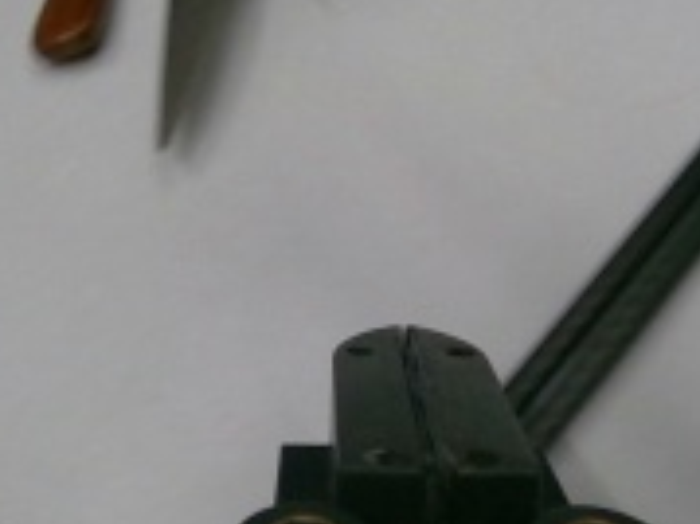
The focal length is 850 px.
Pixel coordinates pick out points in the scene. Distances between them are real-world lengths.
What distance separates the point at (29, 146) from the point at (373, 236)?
Approximately 3.2 in
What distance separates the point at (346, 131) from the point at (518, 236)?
Approximately 1.7 in
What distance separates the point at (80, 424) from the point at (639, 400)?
Approximately 3.6 in
